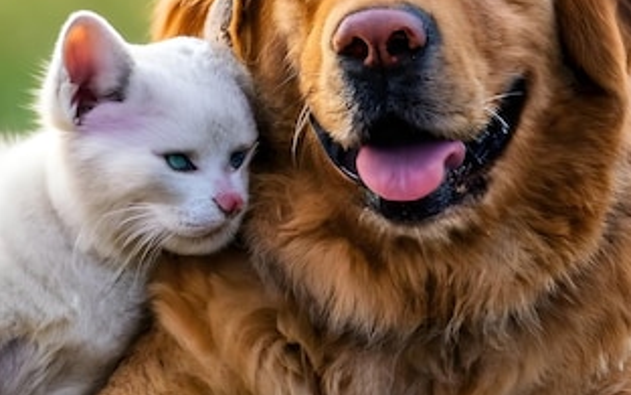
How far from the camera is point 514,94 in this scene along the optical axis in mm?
3213

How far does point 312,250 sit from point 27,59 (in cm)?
441

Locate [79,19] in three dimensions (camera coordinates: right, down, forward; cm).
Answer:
(-45, -34, 314)

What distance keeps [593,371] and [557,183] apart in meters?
0.38

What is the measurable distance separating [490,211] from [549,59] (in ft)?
1.06

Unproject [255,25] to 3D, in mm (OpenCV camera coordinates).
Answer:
(-125, -359, 3476)

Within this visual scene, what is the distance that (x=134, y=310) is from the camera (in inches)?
133

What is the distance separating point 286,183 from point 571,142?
1.87ft

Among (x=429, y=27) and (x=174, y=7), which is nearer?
(x=429, y=27)

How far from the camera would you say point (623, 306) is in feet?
11.0

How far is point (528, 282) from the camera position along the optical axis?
328cm

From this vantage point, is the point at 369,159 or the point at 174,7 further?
the point at 174,7

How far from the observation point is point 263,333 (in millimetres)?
3300

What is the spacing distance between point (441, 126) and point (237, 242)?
586 mm

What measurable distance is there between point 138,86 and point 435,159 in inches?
23.8

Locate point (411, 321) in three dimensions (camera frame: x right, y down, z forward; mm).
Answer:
(189, 243, 3298)

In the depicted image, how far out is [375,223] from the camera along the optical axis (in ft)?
10.5

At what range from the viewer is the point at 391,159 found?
3103 mm

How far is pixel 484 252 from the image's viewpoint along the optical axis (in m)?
3.27

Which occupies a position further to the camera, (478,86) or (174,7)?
(174,7)

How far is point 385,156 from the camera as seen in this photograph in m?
3.10
